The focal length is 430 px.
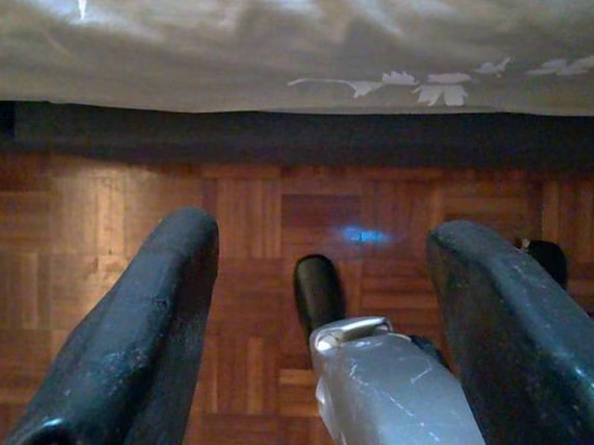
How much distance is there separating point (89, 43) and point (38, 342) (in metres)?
0.615

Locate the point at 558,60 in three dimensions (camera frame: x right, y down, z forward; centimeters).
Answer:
(17.2, -10.7, 27.4)

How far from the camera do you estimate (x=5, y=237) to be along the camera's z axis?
68.1cm

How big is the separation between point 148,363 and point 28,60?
28.4cm

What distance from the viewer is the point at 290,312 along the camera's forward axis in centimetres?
67.9

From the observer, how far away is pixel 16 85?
286 millimetres

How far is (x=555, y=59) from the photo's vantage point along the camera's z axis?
0.894ft

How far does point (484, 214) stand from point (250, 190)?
373 millimetres

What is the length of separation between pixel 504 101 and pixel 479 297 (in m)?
0.322

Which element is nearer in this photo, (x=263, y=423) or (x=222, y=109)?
(x=222, y=109)

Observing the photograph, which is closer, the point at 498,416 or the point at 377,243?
the point at 498,416

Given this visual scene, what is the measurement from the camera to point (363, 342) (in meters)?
0.362

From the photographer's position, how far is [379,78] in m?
0.295

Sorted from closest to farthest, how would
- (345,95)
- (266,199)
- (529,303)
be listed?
(529,303), (345,95), (266,199)

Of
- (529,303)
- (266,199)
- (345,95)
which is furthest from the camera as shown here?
(266,199)

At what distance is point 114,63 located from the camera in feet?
0.861

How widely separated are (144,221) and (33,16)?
459mm

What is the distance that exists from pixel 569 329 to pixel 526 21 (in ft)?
0.784

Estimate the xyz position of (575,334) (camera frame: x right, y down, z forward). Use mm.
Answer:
(41, 16, 62)

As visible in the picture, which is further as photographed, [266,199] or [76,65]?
[266,199]

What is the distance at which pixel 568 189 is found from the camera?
0.664 metres

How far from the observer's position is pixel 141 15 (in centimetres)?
23.9

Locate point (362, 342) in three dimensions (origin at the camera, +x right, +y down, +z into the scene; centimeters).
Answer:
(5.5, 10.3, 36.3)
